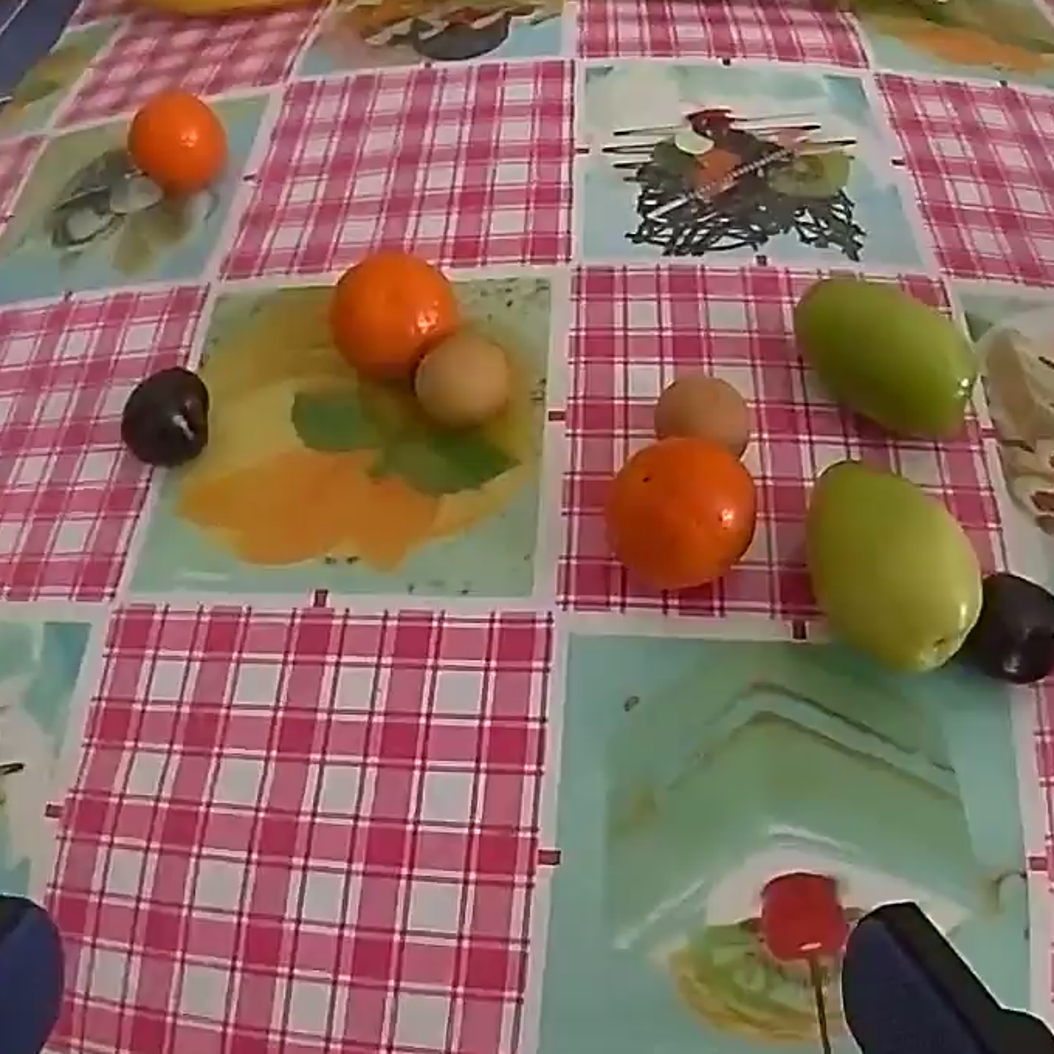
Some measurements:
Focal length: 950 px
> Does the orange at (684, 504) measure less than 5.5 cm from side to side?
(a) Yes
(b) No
(a) Yes
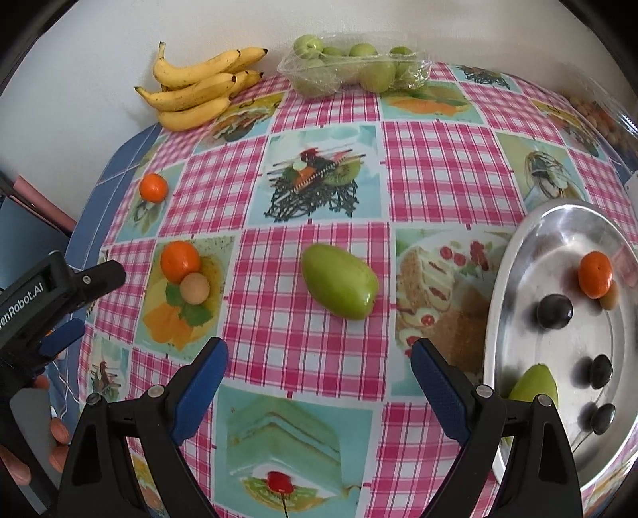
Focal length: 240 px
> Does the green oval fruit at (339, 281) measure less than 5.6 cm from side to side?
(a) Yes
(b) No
(a) Yes
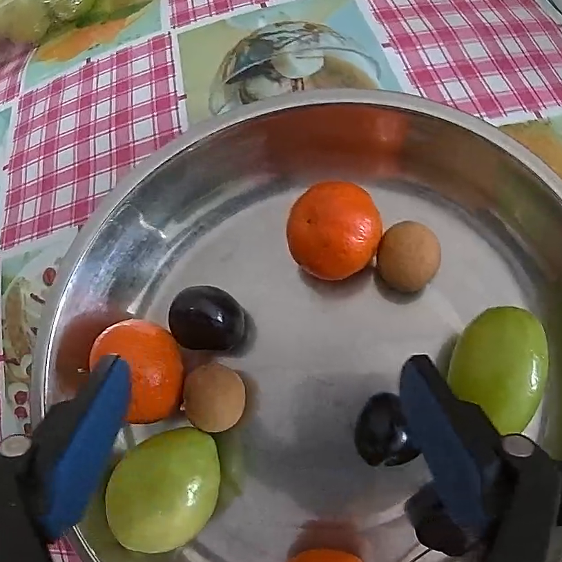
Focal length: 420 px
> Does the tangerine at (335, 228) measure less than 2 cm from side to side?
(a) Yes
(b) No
(b) No
